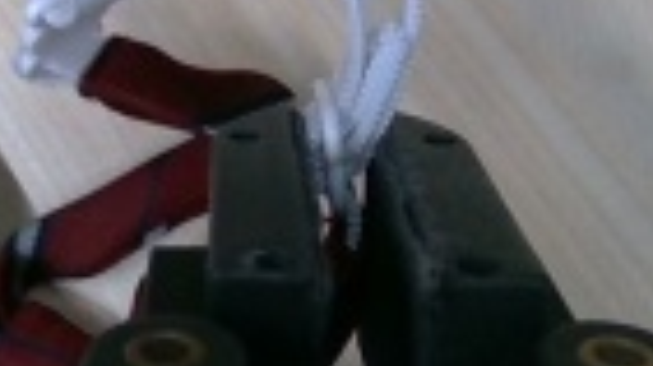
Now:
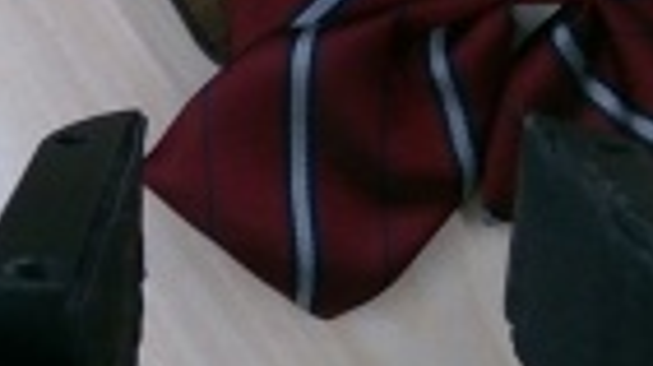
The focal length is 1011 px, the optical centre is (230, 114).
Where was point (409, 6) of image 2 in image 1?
moved
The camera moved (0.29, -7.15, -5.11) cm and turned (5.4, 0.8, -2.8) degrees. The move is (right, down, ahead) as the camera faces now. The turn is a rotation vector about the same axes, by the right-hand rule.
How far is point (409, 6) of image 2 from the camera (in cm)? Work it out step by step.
Same point in image 1: it moved, so can't triangulate
Depth ≈ 20.4 cm
